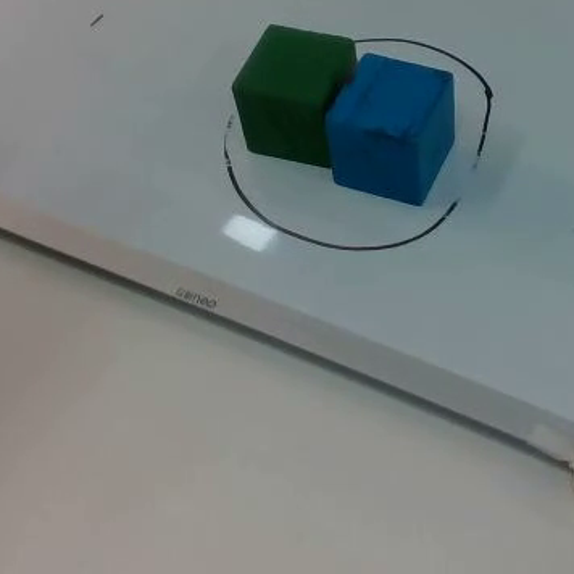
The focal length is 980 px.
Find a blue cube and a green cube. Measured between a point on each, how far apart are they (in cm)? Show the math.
Blue cube: at (392, 115), depth ≈ 46.2 cm
Green cube: at (295, 70), depth ≈ 48.7 cm
Difference in the image plane ≈ 5.4 cm
Depth difference = 48.7 - 46.2 = 2.5 cm
Distance = √(difference in the image plane² + depth difference²) = √(5.4² + 2.5²) = 6.0 cm
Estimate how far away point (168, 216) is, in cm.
49.7
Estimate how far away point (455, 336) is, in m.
0.441
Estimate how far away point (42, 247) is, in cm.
49.2
